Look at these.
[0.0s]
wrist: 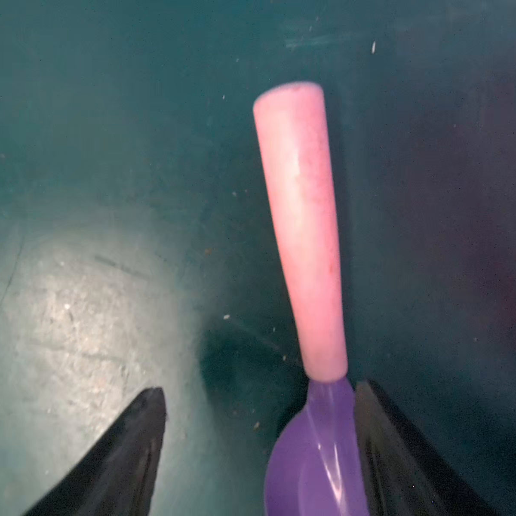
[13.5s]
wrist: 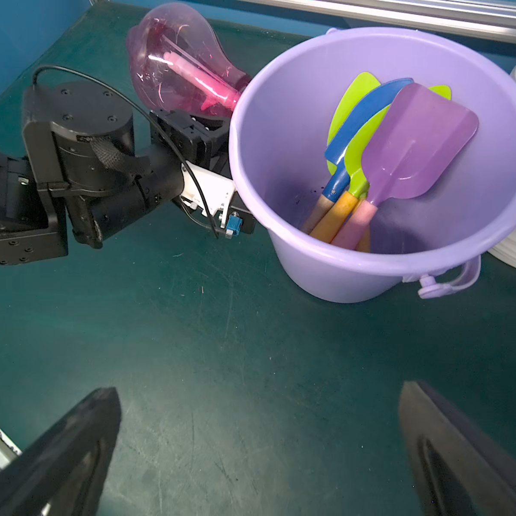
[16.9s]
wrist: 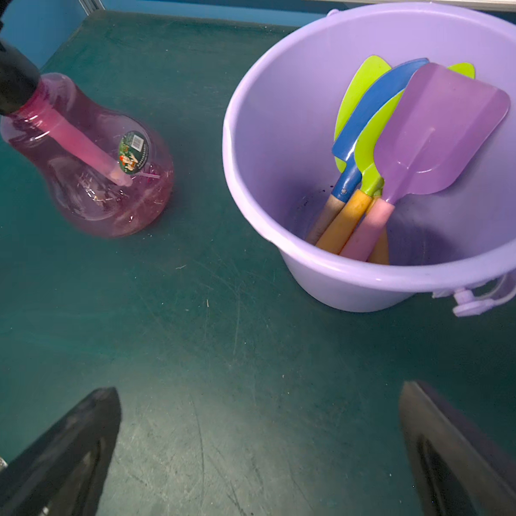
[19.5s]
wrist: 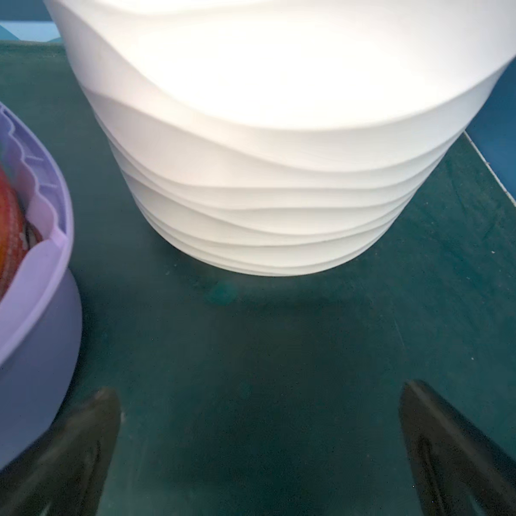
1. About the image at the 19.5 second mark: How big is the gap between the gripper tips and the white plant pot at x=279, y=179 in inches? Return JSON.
{"value_in": 3}
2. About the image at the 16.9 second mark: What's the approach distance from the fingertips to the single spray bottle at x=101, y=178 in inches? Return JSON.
{"value_in": 10}
